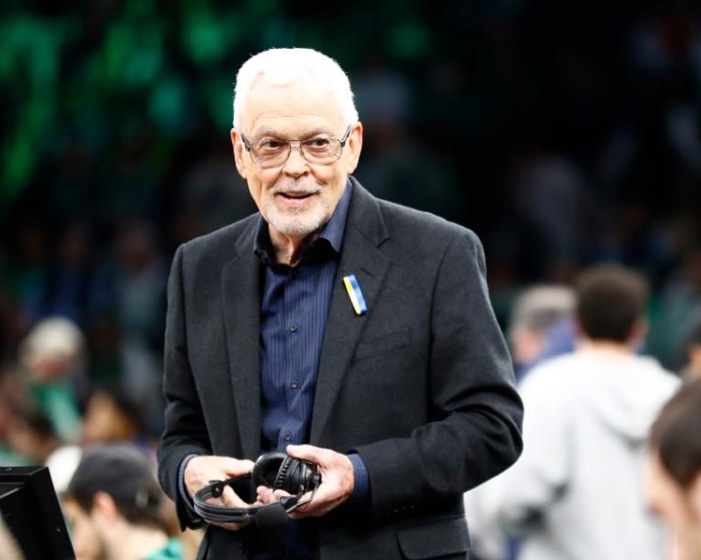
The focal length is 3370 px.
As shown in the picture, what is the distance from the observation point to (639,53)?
24.2 m

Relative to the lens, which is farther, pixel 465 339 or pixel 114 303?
pixel 114 303

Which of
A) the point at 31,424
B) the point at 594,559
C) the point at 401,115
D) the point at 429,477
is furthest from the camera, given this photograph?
the point at 401,115

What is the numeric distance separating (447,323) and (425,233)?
34 centimetres

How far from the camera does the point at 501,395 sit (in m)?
7.29

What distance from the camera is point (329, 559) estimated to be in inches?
279

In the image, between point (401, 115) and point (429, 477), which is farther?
point (401, 115)

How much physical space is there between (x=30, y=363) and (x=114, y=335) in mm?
2743

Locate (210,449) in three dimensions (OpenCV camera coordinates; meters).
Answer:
(-0.32, 0.39, 7.70)

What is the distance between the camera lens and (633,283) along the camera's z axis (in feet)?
40.2

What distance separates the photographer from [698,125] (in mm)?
23909

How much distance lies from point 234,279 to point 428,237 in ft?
1.54

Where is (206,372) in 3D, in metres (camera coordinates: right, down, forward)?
(-0.32, 0.21, 7.55)

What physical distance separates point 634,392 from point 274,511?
16.7 ft

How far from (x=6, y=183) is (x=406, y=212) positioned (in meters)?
18.4

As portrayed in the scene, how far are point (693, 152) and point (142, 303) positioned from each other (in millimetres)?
4042

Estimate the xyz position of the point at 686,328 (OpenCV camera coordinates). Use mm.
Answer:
(2071, 302, 20785)

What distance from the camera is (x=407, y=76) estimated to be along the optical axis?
24.7m

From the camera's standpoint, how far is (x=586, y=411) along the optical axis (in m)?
11.6

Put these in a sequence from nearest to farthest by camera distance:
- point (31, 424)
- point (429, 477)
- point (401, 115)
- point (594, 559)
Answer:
point (429, 477)
point (594, 559)
point (31, 424)
point (401, 115)

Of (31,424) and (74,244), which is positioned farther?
(74,244)

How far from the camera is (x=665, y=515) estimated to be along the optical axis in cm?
487

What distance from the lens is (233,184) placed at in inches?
945
